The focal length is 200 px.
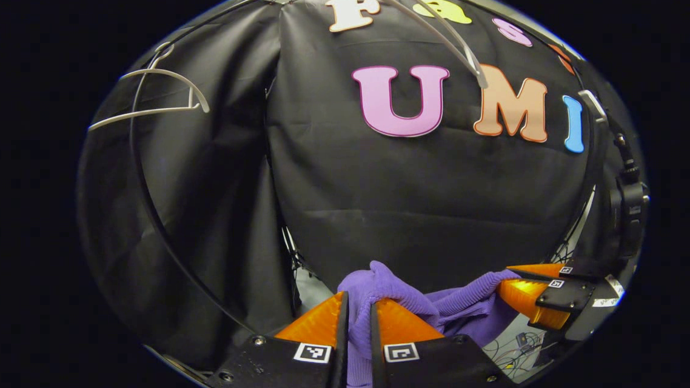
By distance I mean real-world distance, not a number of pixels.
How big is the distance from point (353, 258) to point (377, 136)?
56.4 cm

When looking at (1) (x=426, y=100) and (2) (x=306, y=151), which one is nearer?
(1) (x=426, y=100)

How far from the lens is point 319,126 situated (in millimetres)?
603

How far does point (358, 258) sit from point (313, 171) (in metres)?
0.447

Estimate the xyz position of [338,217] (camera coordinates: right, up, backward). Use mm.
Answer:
(-24, -101, -714)

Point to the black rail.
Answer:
(156, 220)

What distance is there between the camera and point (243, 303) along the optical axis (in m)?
0.643

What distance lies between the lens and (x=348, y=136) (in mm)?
588

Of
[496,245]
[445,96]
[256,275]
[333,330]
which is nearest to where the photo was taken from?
[333,330]

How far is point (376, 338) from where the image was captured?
69 millimetres

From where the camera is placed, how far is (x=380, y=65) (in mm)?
474

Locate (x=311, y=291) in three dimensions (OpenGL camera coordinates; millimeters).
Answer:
(-220, -679, -1054)

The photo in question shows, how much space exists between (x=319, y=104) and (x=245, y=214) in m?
0.505

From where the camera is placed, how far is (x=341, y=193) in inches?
26.51

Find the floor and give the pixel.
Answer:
(518, 342)

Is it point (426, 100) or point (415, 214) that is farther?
point (415, 214)

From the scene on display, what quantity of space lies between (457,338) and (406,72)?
2.158ft

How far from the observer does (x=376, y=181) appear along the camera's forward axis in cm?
61.9

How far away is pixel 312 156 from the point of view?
649mm
